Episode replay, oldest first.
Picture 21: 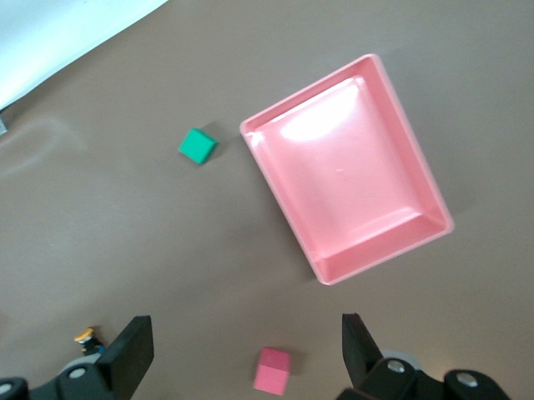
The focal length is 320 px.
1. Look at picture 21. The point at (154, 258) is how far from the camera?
70 cm
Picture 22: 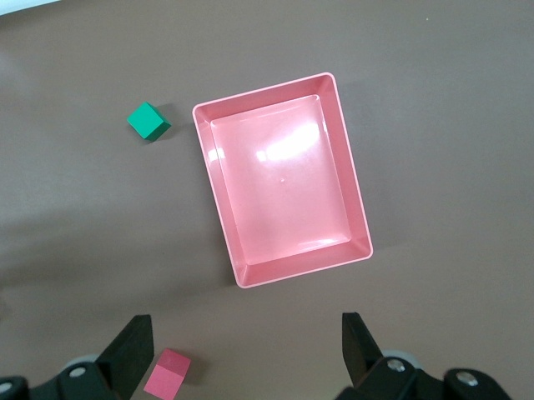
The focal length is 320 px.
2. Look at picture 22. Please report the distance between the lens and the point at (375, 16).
61 cm
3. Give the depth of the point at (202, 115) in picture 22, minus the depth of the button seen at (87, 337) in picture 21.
-16 cm
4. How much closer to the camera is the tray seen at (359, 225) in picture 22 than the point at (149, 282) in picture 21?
13 cm
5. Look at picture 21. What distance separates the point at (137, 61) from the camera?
62 cm
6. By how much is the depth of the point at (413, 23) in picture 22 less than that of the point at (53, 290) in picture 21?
13 cm
